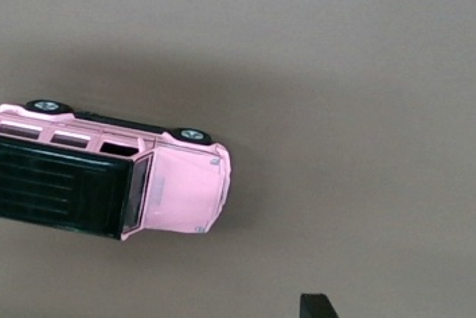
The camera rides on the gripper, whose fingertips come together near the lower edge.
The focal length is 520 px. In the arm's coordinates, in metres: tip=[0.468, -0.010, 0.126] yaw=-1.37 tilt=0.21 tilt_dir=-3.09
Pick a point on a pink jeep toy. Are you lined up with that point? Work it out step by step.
Pink jeep toy: pixel (61, 169)
Where the gripper would land: (166, 171)
Gap right in the image ≈ -0.048 m
Gap up in the image ≈ 0.010 m
Image right, in the arm's axes = (cos(yaw), sin(yaw)) = (cos(-1.37), sin(-1.37)) = (0.199, -0.980)
Image up, in the arm's axes = (-sin(yaw), cos(yaw)) = (0.980, 0.199)
Move = gap right · image right + gap up · image up = -0.048 · (0.199, -0.980) + 0.010 · (0.980, 0.199) = (0.000, 0.049) m
Target = tip + move = (0.468, -0.010) + (0.000, 0.049) = (0.468, 0.039) m
Length of the move = √(0.000² + 0.049²) = 0.049 m
Lined up (within 0.02 m)? 0.049 ≥ 0.02, so no
